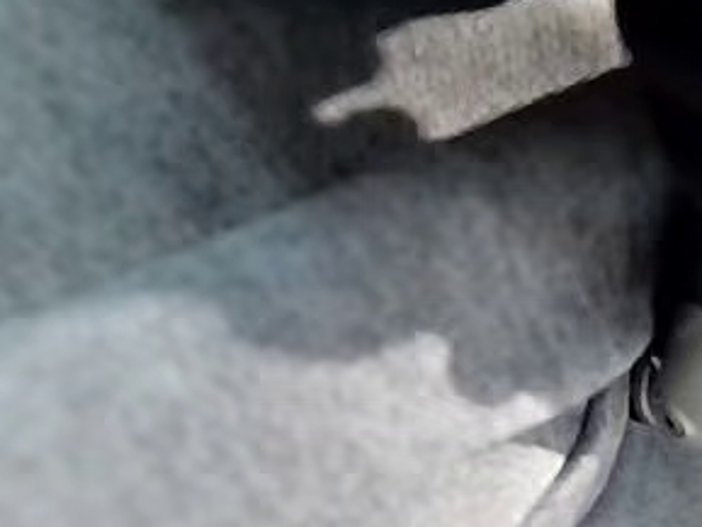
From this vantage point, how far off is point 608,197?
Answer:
Approximately 8.6cm
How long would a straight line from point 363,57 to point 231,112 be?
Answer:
Approximately 1.7cm
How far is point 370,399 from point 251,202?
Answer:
Approximately 2.6cm
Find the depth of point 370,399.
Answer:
Approximately 8.0cm
